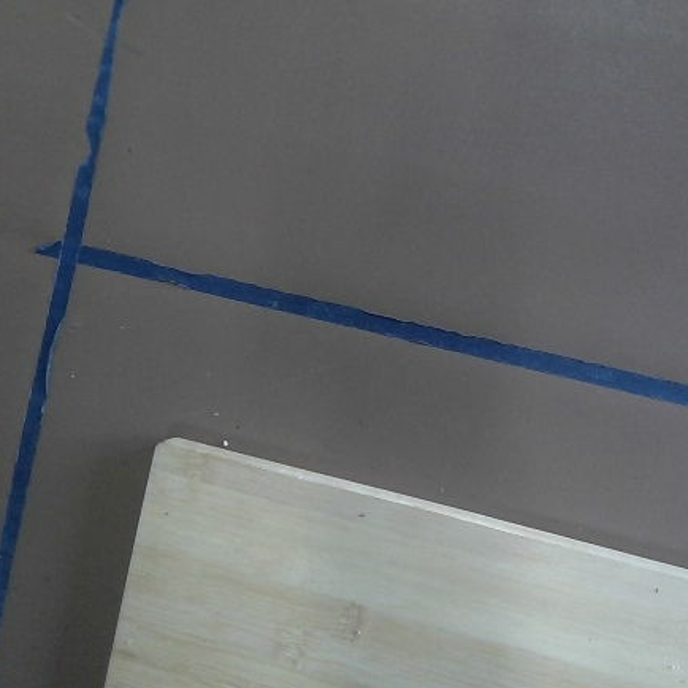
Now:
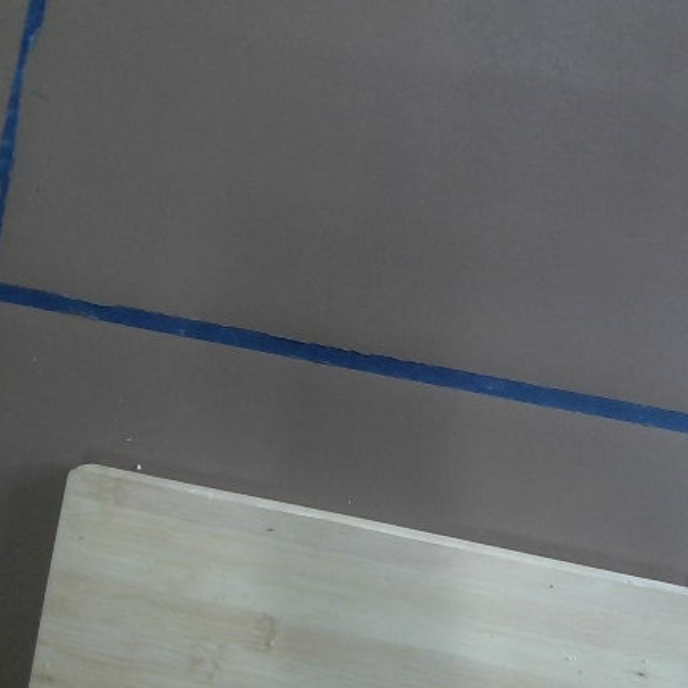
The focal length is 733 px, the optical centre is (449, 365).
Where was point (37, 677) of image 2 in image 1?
[118, 653]
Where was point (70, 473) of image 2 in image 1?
[157, 446]
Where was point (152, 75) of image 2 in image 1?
[251, 31]
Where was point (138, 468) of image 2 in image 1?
[225, 444]
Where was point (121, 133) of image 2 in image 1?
[216, 93]
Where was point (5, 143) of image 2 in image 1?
[97, 100]
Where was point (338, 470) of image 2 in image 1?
[432, 456]
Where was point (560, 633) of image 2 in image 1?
[663, 640]
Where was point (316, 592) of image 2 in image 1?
[406, 582]
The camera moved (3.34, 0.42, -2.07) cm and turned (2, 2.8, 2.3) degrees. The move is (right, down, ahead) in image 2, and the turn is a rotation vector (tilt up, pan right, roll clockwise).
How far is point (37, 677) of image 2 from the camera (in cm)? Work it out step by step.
Match in image 1: (118, 653)
Lens distortion: small
Corrected for the turn = (118, 653) rotated by (-2, -2.8, -2.3) degrees = (81, 705)
Parallax in x = 81 - 37 = 44 px
Pixels from centre = 81 - 449 = -368 px
Depth = (focal length * move right - pixels from centre * move ahead) / parallax = (733 * 3.34 - (-368) * (-2.07)) / 44 = (2448.22 - 761.76) / 44 = 1686.46 / 44 = 38.3 cm
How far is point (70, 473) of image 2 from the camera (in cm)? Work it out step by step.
Match in image 1: (157, 446)
Lens distortion: small
Corrected for the turn = (157, 446) rotated by (-2, -2.8, -2.3) degrees = (117, 487)
Parallax in x = 117 - 70 = 47 px
Pixels from centre = 117 - 449 = -332 px
Depth = (focal length * move right - pixels from centre * move ahead) / parallax = (733 * 3.34 - (-332) * (-2.07)) / 47 = (2448.22 - 687.24) / 47 = 1760.98 / 47 = 37.5 cm
